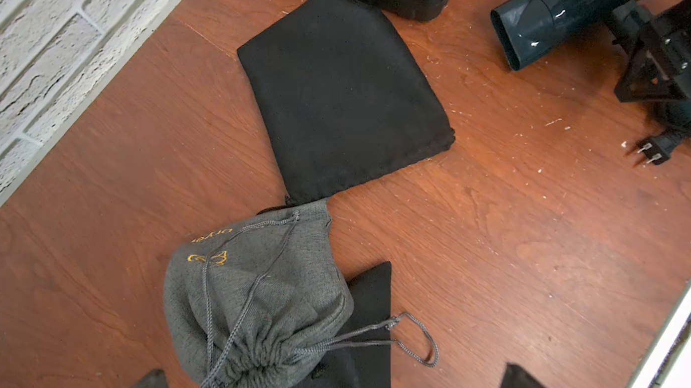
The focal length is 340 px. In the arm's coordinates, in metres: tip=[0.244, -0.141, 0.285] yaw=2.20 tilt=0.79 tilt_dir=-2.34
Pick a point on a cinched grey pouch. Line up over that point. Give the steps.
Cinched grey pouch: at (254, 309)
Going straight down, the gripper lands at: (379, 324)
Gap right in the picture ≈ -0.079 m
Gap up in the picture ≈ 0.013 m
Picture right, in the arm's axes = (cos(yaw), sin(yaw)) = (cos(2.20), sin(2.20)) = (-0.589, 0.808)
Picture up, in the arm's axes = (-sin(yaw), cos(yaw)) = (-0.808, -0.589)
Move = gap right · picture right + gap up · picture up = -0.079 · (-0.589, 0.808) + 0.013 · (-0.808, -0.589) = (0.036, -0.071) m
Goal = tip + move = (0.244, -0.141) + (0.036, -0.071) = (0.280, -0.212) m
Length of the move = √(0.036² + (-0.071)²) = 0.080 m
Lined up before the move (within 0.02 m)? 0.080 ≥ 0.02, so no
